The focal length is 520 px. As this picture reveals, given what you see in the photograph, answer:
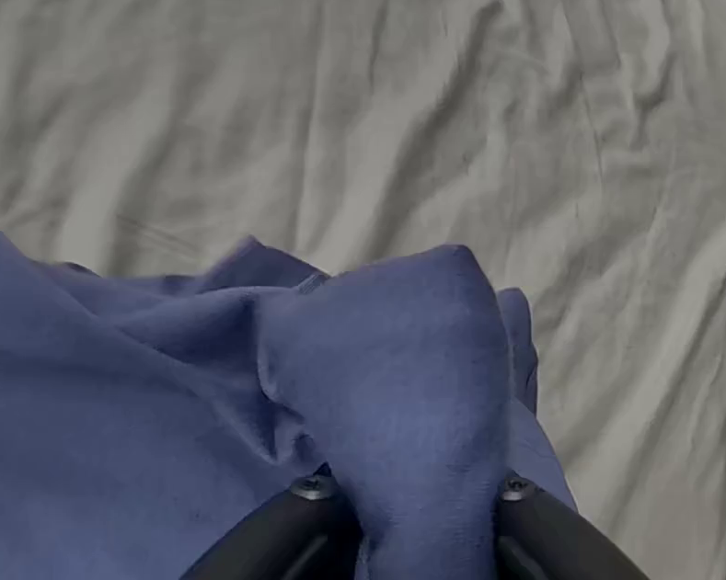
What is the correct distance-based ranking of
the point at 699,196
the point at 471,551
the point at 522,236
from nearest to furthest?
1. the point at 471,551
2. the point at 522,236
3. the point at 699,196

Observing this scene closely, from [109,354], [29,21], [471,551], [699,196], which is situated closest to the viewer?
[471,551]

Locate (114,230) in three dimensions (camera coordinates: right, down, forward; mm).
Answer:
(-100, -22, 196)

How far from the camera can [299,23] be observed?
10.20 inches

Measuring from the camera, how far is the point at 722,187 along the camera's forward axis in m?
0.386

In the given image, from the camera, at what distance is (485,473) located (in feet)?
0.313

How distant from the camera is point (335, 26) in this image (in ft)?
0.881

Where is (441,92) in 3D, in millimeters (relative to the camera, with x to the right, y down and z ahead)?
(44, -113, 282)

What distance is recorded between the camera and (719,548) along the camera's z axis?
264mm

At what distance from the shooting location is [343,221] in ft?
0.773

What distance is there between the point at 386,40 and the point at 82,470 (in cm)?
26.3

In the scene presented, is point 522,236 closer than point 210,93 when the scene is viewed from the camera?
No

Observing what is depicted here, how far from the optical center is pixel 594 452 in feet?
0.823

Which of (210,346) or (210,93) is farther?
(210,93)

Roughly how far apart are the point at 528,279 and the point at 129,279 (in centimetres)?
19.4

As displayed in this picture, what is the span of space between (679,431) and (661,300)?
3.45 inches

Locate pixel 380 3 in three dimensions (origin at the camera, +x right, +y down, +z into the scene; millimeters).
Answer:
(8, -174, 287)

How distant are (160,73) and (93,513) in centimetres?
18.7

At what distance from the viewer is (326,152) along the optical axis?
24.3 centimetres

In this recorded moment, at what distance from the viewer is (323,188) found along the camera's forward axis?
0.777ft

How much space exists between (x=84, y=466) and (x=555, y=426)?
20.9cm

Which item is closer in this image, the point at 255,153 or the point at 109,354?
the point at 109,354

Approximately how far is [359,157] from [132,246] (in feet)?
0.377
